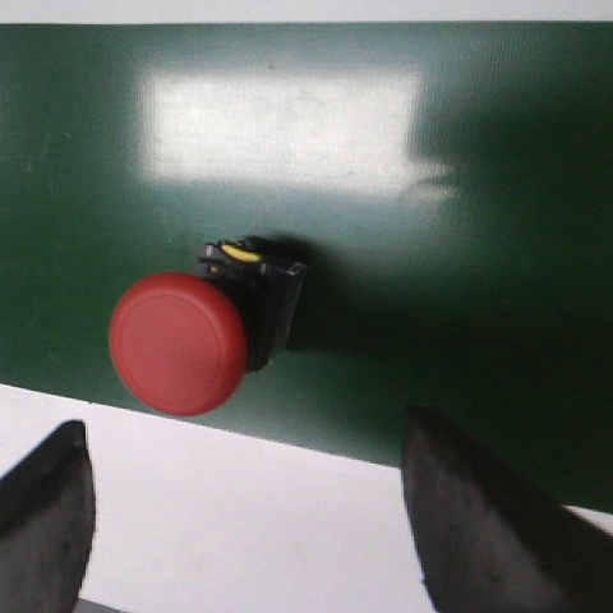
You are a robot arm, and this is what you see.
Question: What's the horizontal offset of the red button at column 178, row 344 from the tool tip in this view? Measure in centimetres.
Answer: left by 2.0 cm

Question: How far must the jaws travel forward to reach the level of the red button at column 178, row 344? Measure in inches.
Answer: 2.2 in

